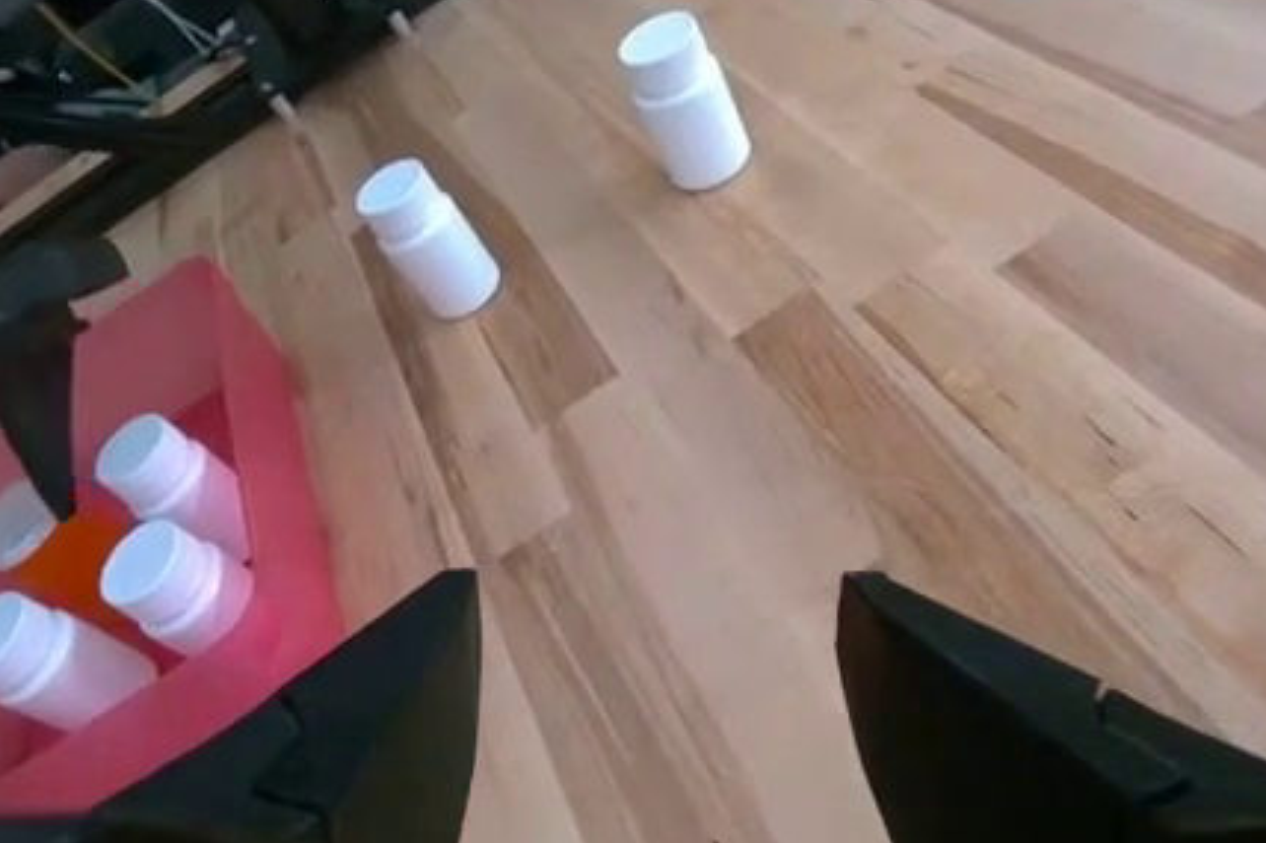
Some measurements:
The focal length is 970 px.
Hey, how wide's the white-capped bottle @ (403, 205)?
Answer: That'd be about 40 millimetres.
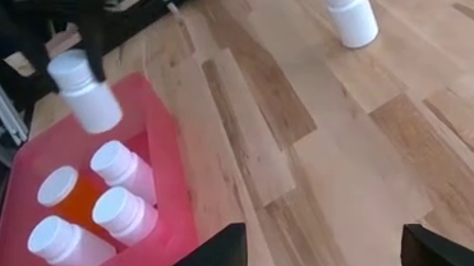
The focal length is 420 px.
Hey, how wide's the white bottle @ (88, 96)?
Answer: That'd be about 37 millimetres.
